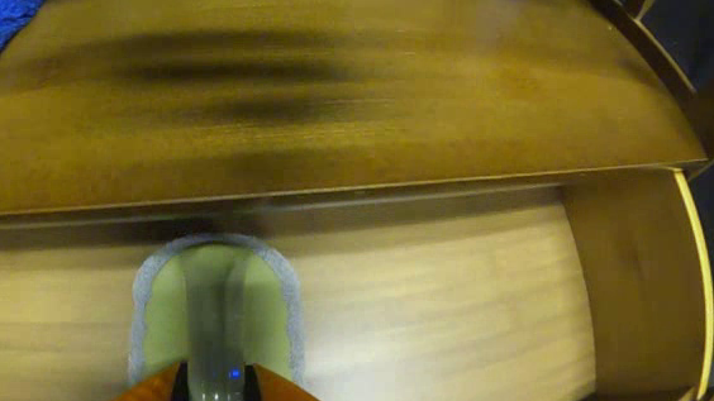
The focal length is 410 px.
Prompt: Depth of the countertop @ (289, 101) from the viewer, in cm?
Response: I'd estimate 12 centimetres.

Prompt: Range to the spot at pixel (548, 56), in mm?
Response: 171 millimetres or so.

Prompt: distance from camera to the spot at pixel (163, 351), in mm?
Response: Its depth is about 111 millimetres.

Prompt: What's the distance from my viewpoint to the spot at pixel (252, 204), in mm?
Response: The spot at pixel (252, 204) sits about 109 millimetres away.

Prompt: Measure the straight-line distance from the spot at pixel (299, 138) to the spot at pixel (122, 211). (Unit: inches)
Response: That's roughly 2 inches.

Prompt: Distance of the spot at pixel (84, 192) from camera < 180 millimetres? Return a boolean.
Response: true

